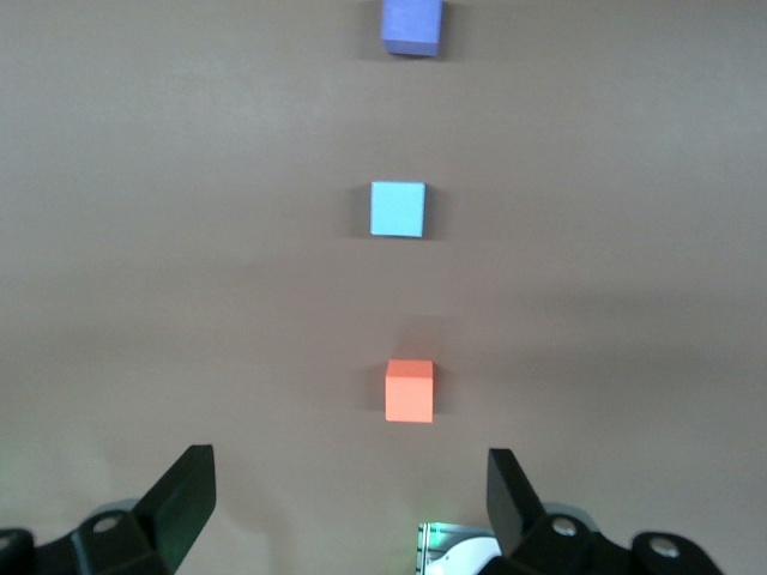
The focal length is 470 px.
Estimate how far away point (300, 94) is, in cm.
57.0
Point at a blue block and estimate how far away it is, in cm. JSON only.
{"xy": [397, 209], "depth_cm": 54.0}
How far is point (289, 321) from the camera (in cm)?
64.9
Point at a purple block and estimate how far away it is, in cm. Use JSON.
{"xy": [411, 24], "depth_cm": 48.8}
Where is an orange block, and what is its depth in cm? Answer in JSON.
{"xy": [408, 391], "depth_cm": 60.3}
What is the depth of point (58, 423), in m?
0.723
